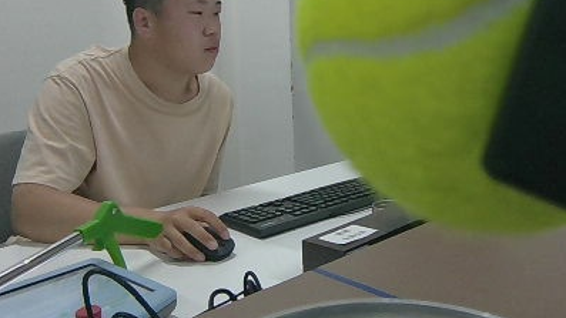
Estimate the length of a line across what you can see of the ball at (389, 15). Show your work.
Physical size ≈ 4.9 cm
Endpoints: (297, 14), (526, 17)
Size in the image = √((526 - 297)² + (17 - 14)²) = 229 px
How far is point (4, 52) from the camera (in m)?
2.269
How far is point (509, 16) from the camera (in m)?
0.125
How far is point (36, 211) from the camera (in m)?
1.166
